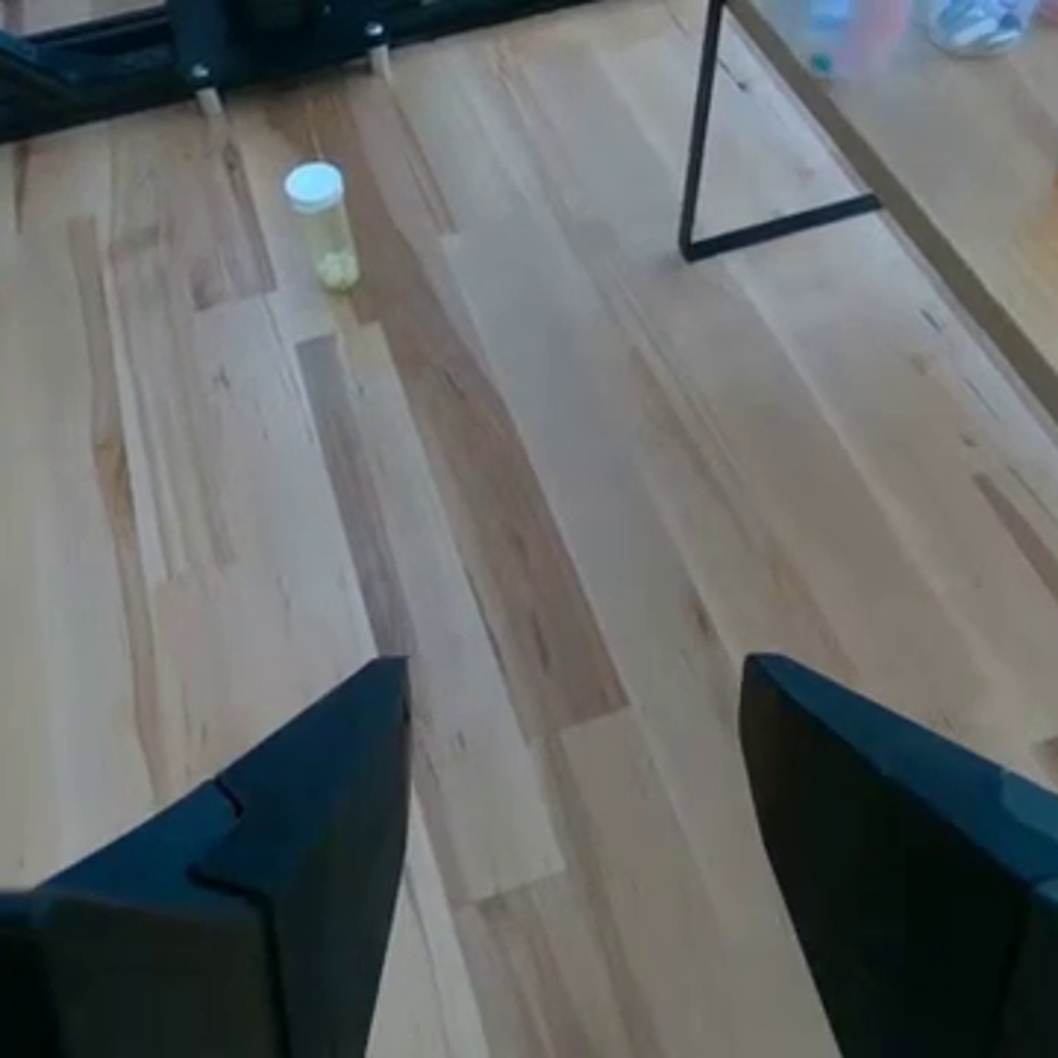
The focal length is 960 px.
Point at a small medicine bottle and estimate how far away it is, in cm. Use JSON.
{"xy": [315, 180], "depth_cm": 44.5}
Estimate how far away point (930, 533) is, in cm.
39.8
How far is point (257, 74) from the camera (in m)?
0.560
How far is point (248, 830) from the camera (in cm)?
6.6
